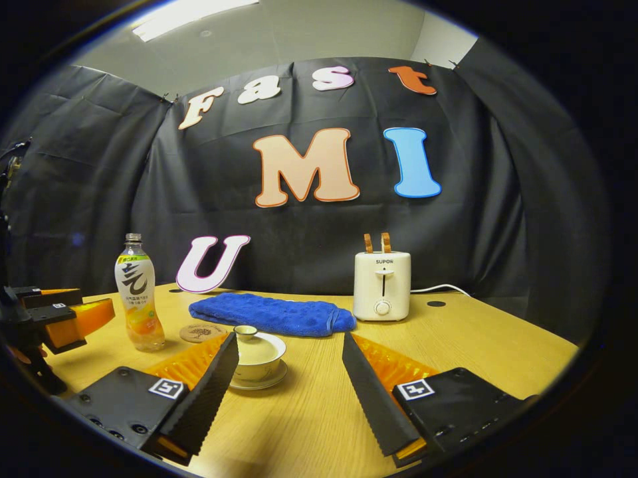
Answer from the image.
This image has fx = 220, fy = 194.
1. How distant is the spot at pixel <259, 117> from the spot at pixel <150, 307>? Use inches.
About 35.6 in
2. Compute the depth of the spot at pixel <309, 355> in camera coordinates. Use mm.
About 302 mm
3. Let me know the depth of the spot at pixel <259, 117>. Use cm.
About 77.0 cm
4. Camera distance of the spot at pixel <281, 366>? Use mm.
About 233 mm
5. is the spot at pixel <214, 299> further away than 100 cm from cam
No
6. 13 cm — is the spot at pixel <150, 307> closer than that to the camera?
No
